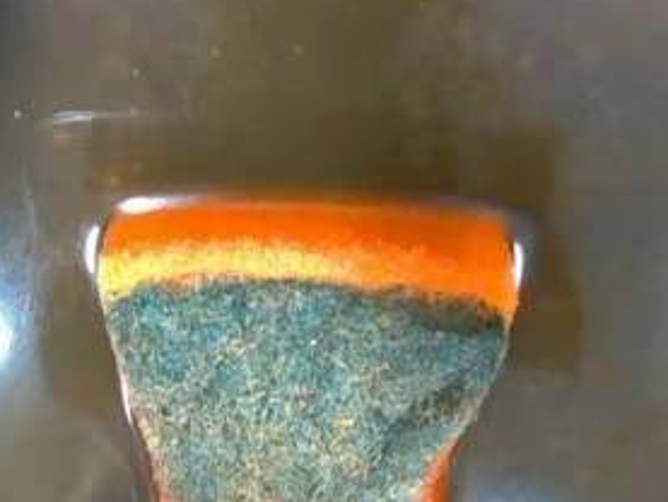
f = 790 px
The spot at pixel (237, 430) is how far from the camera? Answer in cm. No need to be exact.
10 centimeters
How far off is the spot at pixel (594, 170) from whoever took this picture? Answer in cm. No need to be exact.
12 centimeters
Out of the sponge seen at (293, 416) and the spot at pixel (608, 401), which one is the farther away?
the spot at pixel (608, 401)
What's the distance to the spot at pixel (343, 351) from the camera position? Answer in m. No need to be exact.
0.10 meters
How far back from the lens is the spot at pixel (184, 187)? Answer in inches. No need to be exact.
5 inches
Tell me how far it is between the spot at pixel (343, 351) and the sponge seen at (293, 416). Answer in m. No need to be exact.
0.01 meters
